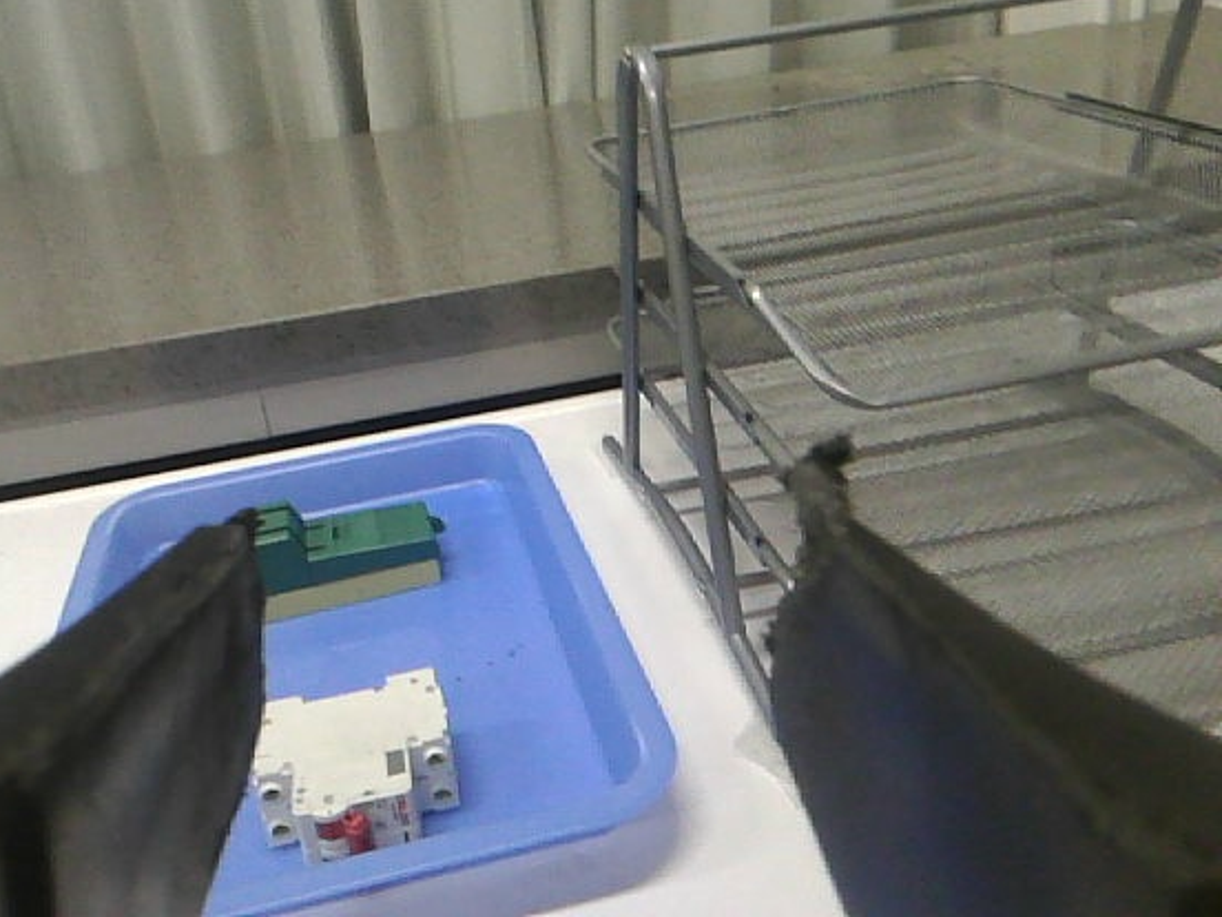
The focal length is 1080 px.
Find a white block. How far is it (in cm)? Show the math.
Position in the image: (359, 763)
Opposite edges: (340, 697), (373, 849)
Apparent size = sqrt((373 - 340)**2 + (849 - 697)**2) = 156 px
Actual size ~ 6.3 cm
Depth = focal length * actual size / apparent size = 1080 * 6.3 / 156 = 43.6 cm
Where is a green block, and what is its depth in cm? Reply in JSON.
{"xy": [350, 552], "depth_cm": 56.0}
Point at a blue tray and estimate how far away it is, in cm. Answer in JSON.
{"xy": [567, 619], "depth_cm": 51.6}
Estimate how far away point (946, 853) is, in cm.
8.3
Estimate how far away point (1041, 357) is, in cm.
40.6
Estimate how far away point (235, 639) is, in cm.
10.3
